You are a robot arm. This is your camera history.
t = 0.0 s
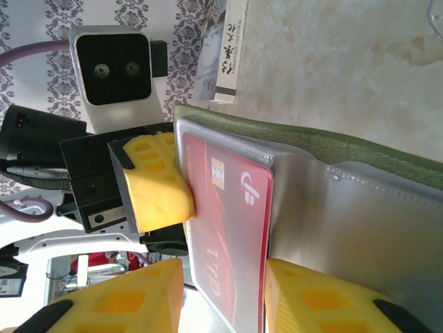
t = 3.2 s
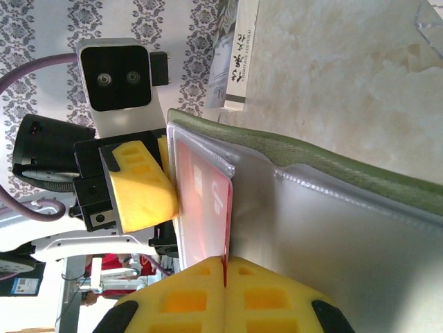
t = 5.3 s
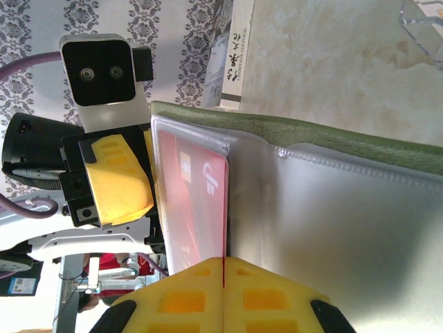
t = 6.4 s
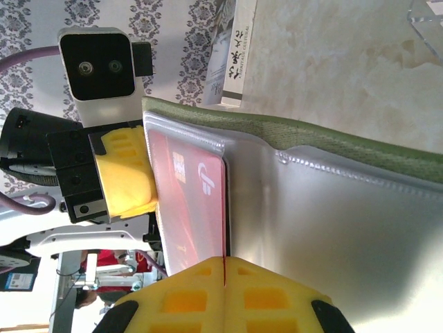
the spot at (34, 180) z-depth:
0.265 m
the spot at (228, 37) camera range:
0.528 m
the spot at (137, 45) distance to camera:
0.181 m
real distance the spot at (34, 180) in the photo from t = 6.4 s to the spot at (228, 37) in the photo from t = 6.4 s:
0.424 m
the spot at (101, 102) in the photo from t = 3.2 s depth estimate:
0.182 m
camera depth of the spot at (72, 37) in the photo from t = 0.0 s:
0.152 m
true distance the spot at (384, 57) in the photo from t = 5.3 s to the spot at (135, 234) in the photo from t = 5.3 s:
0.414 m
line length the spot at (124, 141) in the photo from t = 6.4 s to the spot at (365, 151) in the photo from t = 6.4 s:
0.131 m
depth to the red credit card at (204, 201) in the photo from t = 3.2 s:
0.117 m
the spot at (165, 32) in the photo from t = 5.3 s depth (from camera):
0.658 m
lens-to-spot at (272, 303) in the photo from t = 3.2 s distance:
0.069 m
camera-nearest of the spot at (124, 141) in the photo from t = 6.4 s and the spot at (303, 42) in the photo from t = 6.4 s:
the spot at (124, 141) in the photo from t = 6.4 s
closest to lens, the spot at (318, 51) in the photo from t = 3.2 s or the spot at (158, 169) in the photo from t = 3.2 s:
the spot at (158, 169) in the photo from t = 3.2 s
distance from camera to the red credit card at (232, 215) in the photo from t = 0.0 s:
0.104 m
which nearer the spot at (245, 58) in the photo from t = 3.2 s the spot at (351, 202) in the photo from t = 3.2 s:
the spot at (351, 202) in the photo from t = 3.2 s
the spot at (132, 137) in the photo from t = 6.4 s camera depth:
0.165 m
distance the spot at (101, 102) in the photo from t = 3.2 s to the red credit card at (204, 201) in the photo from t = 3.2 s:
0.114 m
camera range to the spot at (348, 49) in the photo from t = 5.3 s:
0.259 m
